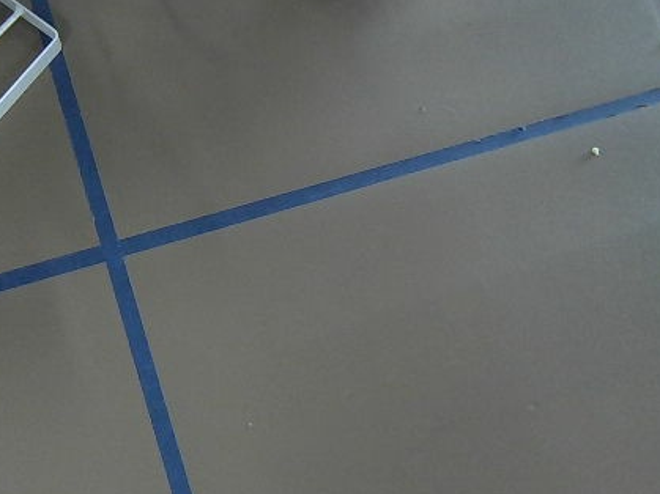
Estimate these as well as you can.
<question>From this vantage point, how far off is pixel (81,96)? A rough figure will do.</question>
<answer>43 cm</answer>
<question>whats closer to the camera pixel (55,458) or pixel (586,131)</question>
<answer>Pixel (55,458)</answer>
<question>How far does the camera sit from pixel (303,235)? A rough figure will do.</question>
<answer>43 cm</answer>
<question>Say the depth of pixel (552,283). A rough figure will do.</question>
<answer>46 cm</answer>
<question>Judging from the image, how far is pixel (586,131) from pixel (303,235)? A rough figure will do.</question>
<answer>20 cm</answer>
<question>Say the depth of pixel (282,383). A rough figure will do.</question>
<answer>41 cm</answer>
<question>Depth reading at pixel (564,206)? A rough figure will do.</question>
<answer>47 cm</answer>
